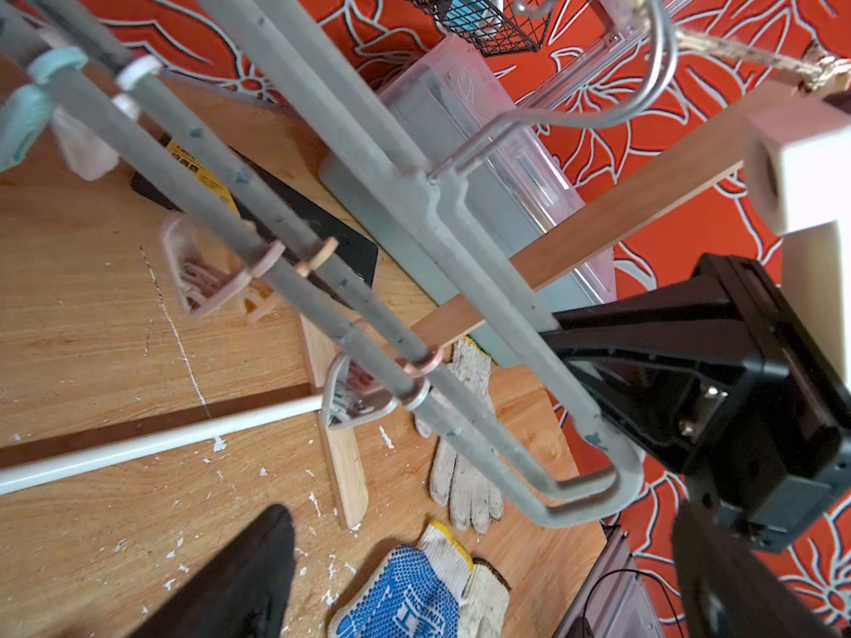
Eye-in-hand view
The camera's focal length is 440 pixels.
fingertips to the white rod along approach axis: 11.8 centimetres
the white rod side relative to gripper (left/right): Left
